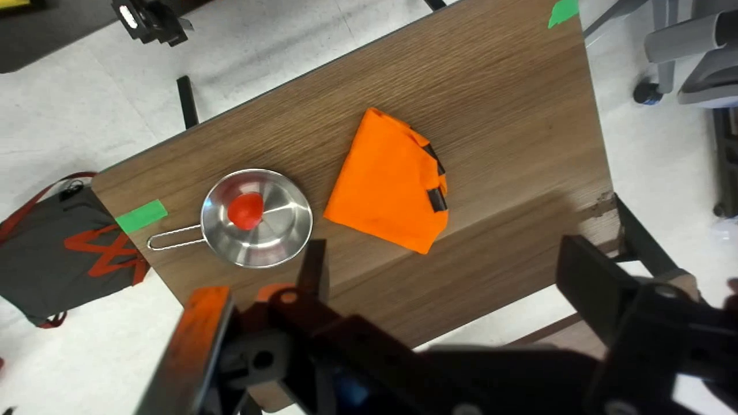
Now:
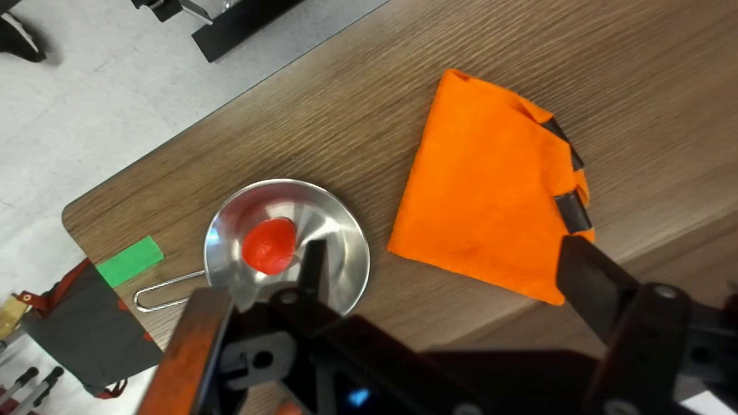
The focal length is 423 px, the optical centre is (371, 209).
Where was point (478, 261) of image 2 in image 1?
[380, 226]
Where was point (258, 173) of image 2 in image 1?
[240, 162]
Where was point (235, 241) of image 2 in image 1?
[222, 207]
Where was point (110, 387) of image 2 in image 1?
[51, 318]
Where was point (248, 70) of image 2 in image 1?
[194, 36]
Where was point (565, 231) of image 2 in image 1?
[432, 210]
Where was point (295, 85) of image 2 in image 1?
[270, 107]
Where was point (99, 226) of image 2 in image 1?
[120, 191]
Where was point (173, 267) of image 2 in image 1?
[173, 221]
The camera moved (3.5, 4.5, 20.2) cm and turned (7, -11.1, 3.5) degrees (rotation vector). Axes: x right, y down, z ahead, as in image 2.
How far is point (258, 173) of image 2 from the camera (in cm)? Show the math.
Same point in image 1: (240, 162)
Lens distortion: small
Without the rotation = (240, 162) rotated by (-7, 11.1, -3.5) degrees = (325, 220)
Parallax in x = 325 − 258 = 67 px
Pixels from centre = 325 − 371 = -46 px
Depth = (focal length × move right − pixels from centre × move ahead) ÷ parallax = (423 × 3.5 − (-46) × 20.2) ÷ 67 = (1480.5 − (-929.2)) ÷ 67 = 2409.7 ÷ 67 = 36.0 cm
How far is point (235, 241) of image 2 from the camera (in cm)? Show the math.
Same point in image 1: (222, 207)
Lens distortion: small
Without the rotation = (222, 207) rotated by (-7, 11.1, -3.5) degrees = (310, 264)
Parallax in x = 310 − 235 = 75 px
Pixels from centre = 310 − 371 = -61 px
Depth = (focal length × move right − pixels from centre × move ahead) ÷ parallax = (423 × 3.5 − (-61) × 20.2) ÷ 75 = (1480.5 − (-1232.2)) ÷ 75 = 2712.7 ÷ 75 = 36.2 cm
